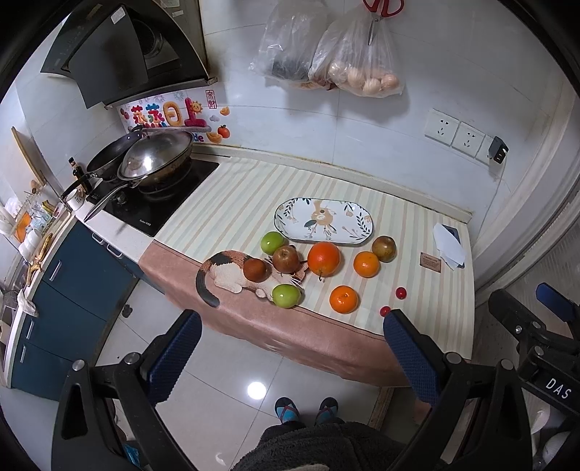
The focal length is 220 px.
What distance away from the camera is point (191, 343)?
9.7cm

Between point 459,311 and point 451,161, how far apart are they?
43.6 cm

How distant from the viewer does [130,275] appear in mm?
1261

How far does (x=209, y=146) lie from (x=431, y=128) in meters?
0.837

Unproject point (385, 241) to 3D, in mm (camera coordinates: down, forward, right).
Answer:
(-11, 525, 234)

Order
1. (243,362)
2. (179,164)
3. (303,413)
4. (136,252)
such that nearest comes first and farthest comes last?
(136,252) < (179,164) < (303,413) < (243,362)

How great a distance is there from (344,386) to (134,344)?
1336 mm

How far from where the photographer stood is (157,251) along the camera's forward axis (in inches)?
22.96

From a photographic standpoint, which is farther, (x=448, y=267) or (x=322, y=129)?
(x=322, y=129)

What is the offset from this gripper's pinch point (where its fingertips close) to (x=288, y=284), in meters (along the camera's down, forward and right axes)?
(0.051, 0.353, -0.006)

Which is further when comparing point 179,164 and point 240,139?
point 240,139

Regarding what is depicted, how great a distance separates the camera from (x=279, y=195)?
2.295ft

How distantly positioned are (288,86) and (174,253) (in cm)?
59.8

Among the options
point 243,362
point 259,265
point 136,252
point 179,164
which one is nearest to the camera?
point 259,265

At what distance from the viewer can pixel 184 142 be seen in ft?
2.162

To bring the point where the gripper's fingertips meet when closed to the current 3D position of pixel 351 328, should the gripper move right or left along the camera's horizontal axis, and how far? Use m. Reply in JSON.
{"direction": "right", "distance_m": 0.131}

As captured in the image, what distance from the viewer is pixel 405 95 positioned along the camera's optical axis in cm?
43.2

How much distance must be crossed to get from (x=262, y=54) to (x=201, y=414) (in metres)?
1.531

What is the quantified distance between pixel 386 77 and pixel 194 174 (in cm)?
74.1

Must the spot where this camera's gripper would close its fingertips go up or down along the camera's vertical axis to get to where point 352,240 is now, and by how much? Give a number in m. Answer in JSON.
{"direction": "up", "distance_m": 0.048}

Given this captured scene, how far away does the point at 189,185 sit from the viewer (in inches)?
29.49

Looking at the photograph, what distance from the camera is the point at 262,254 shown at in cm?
57.4

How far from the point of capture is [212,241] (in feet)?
1.972

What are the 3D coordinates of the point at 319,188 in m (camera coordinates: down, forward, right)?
(-0.190, 0.718, 0.092)

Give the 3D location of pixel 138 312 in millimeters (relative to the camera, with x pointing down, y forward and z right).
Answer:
(464, 1227, -1062)

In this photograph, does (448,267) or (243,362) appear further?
(243,362)

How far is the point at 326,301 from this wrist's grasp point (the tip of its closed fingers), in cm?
38.5
